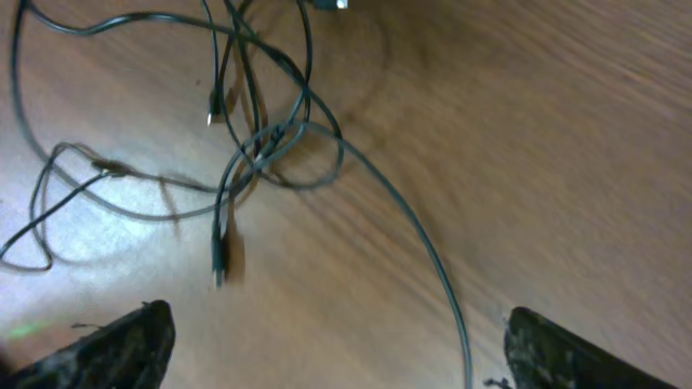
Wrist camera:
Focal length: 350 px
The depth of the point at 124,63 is 30.8 centimetres.
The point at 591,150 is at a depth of 20.3 centimetres.
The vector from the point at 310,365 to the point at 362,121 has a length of 17.8 centimetres.
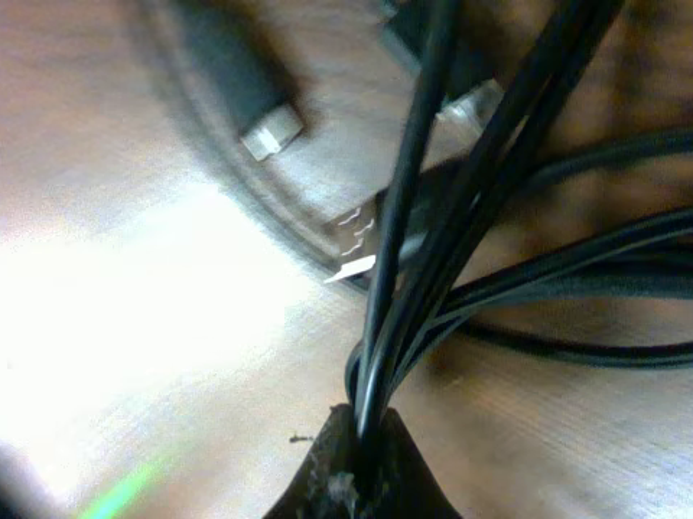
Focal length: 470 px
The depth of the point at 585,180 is 7.0 centimetres.
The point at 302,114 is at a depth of 9.9 centimetres.
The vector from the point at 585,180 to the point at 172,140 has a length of 10.2 centimetres.
